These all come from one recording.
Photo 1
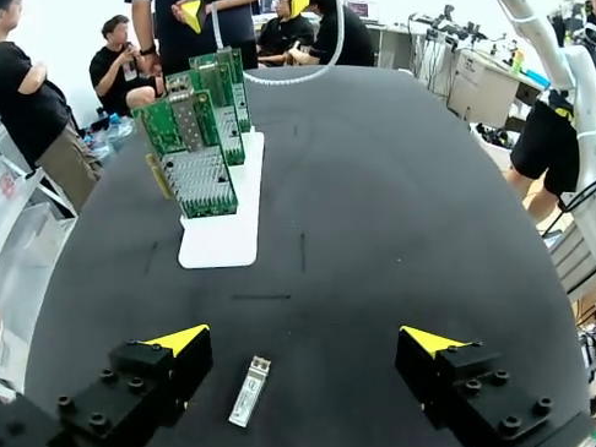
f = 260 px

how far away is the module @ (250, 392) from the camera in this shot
Approx. 158 mm.

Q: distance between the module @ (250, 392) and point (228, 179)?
Approx. 170 mm.

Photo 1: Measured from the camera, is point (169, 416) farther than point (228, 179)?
No.

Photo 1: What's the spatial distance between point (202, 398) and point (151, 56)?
Approx. 1162 mm.

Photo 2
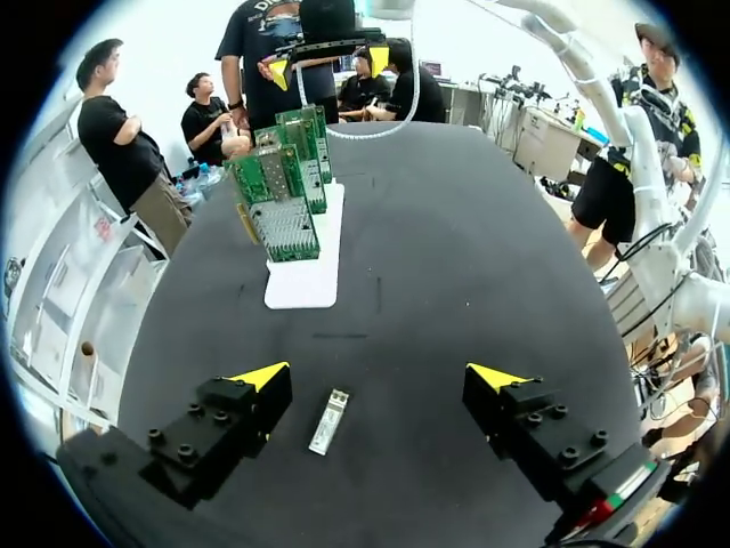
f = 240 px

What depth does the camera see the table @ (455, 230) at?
Approx. 309 mm.

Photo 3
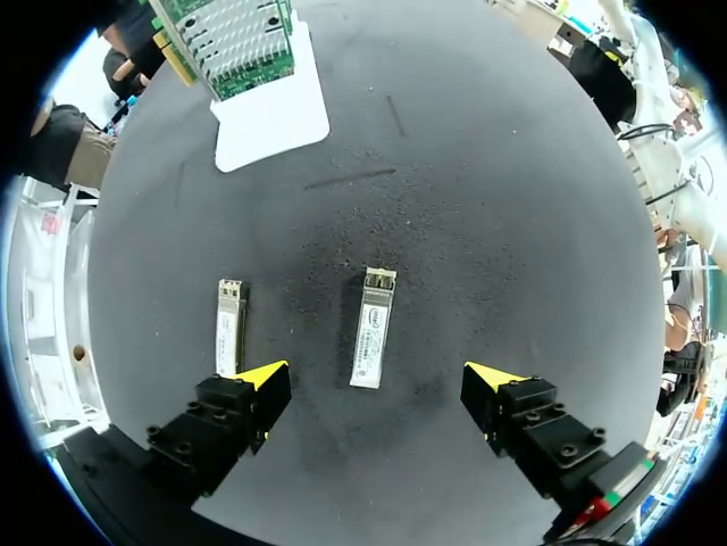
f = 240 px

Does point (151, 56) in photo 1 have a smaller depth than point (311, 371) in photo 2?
No.

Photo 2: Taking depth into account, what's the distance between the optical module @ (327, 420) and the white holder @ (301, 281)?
Approx. 150 mm.

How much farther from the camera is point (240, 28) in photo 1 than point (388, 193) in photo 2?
336 mm.

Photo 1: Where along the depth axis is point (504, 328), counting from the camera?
Approx. 173 mm.

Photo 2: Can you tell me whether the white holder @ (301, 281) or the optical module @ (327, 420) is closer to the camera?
The optical module.

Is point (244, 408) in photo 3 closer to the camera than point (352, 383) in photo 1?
Yes.

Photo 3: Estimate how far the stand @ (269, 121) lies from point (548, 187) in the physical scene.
Approx. 203 mm.

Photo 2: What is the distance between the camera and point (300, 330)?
Approx. 225 mm.

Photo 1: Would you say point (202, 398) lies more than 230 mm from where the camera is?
No.

